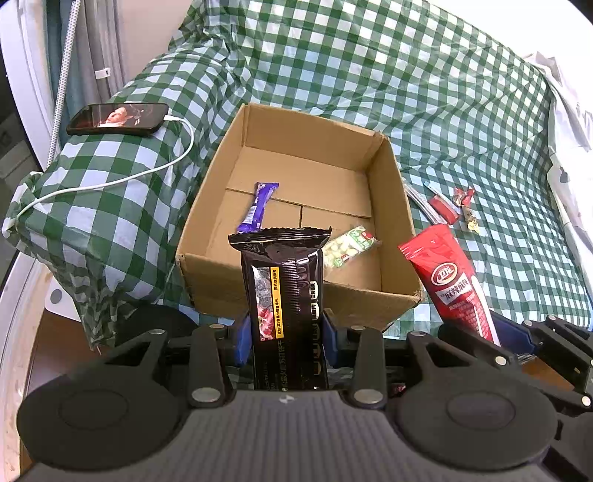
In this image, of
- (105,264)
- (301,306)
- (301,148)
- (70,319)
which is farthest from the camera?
(70,319)

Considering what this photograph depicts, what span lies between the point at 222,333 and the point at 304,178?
17.76 inches

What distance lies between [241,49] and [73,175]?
0.570 m

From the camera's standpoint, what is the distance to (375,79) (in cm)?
63.1

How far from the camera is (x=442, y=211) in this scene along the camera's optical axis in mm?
568

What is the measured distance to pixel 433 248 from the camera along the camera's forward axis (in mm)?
152

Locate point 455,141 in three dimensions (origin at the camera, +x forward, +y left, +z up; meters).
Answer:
(0.670, -0.500, 0.316)

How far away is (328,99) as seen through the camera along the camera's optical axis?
0.666 meters

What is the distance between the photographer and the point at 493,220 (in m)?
0.601

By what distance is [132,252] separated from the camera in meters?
0.287

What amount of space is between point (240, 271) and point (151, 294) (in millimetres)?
156

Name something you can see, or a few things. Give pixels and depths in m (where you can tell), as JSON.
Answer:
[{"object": "phone", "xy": [117, 119], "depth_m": 0.315}, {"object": "purple bar", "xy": [259, 208], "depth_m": 0.427}, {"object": "open cardboard box", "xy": [208, 208], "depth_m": 0.362}, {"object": "white charging cable", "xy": [112, 183]}, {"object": "green-and-white nut packet", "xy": [348, 248], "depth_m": 0.400}, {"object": "black snack packet", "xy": [284, 293], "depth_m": 0.135}]

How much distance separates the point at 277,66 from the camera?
24.74 inches

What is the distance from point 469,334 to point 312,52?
74.5 centimetres

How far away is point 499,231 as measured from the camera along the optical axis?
58.0 cm

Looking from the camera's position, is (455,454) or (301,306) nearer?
(455,454)

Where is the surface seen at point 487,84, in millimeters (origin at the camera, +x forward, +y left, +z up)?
(573, -620, 506)

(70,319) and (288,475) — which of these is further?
(70,319)
